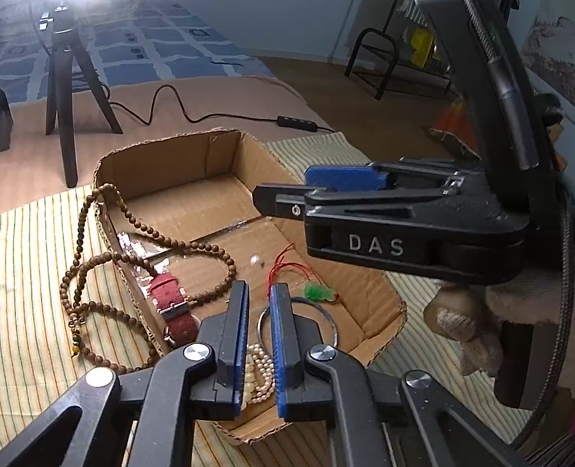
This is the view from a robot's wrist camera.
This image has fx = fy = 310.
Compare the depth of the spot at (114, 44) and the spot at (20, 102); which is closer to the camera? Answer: The spot at (20, 102)
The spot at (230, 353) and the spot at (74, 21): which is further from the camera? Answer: The spot at (74, 21)
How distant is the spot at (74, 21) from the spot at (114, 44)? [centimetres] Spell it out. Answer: Fifty-four centimetres
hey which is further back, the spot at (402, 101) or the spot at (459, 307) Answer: The spot at (402, 101)
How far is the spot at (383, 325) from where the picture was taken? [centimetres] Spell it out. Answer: Twenty-five centimetres
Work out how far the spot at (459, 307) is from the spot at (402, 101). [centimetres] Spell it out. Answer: Two hundred five centimetres
